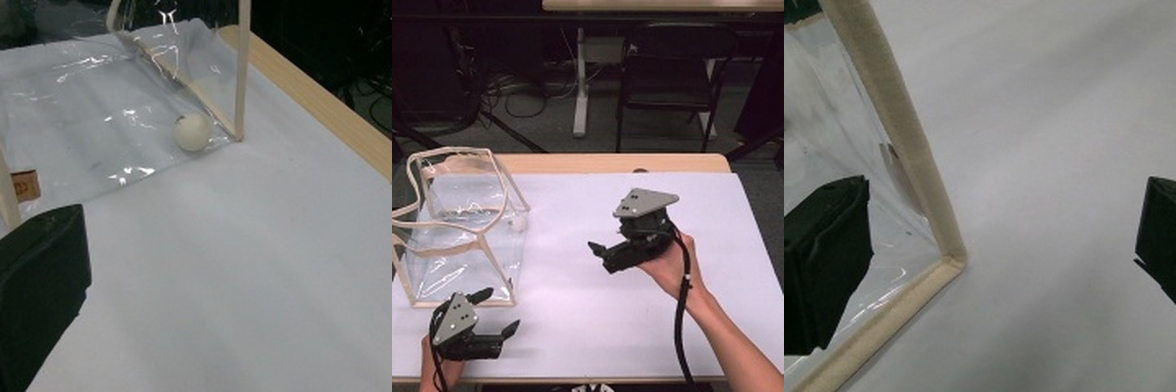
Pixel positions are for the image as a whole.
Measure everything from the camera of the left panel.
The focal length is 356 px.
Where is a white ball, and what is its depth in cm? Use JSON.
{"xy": [193, 131], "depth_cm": 35.9}
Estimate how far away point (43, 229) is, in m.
0.073
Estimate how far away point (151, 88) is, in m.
0.443
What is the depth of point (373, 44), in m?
1.729
